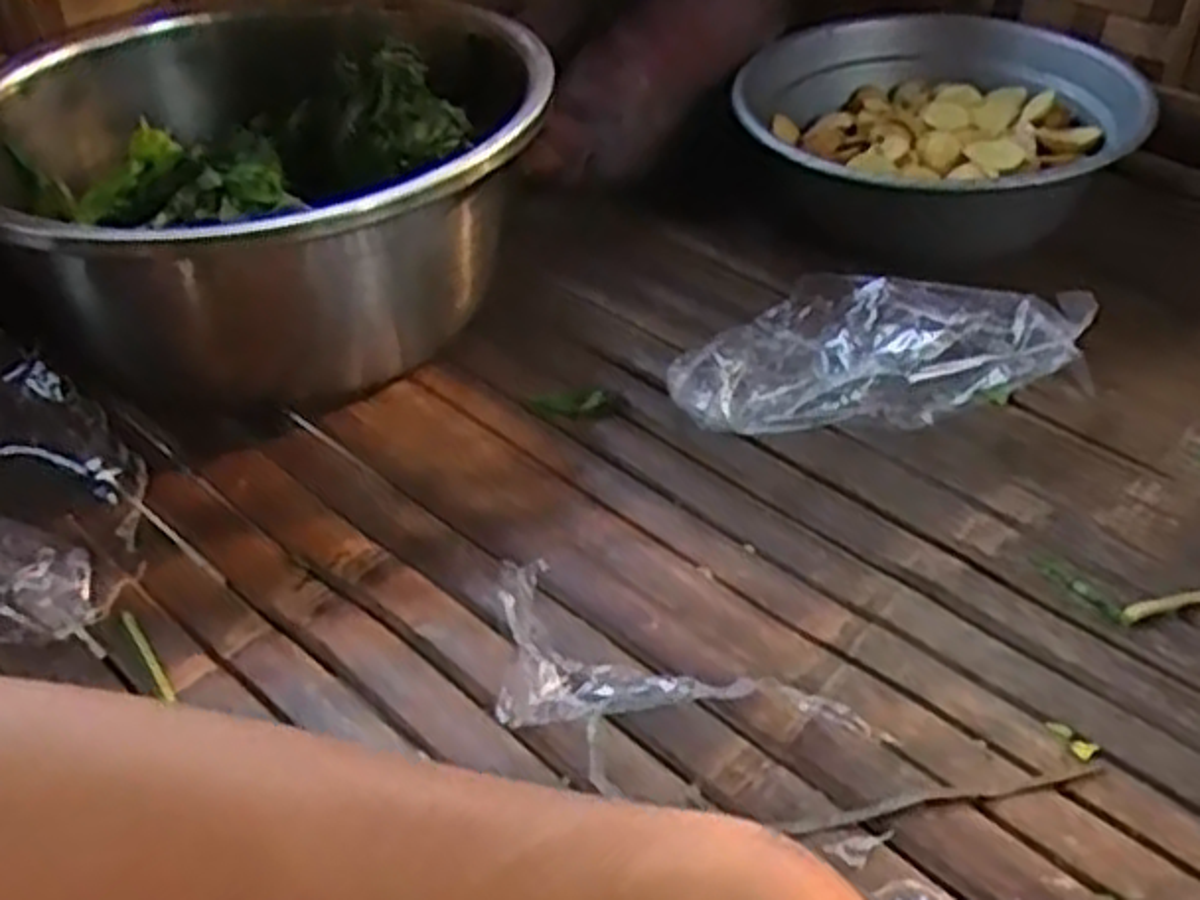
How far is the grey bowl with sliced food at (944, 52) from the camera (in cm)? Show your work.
Endpoints: (733, 114), (1157, 114)
Physical size ~ 26.9 cm
Apparent size = 1157 - 733 = 424 px
Focal length ~ 1210 px
Distance from the camera = focal length * physical size / apparent size = 1210 * 26.9 / 424 = 76.8 cm
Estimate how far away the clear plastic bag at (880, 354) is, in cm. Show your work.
Endpoints: (666, 372), (1079, 351)
Physical size ~ 21.1 cm
Apparent size = sqrt((1079 - 666)**2 + (372 - 351)**2) = 414 px
Distance from the camera = focal length * physical size / apparent size = 1210 * 21.1 / 414 = 61.7 cm
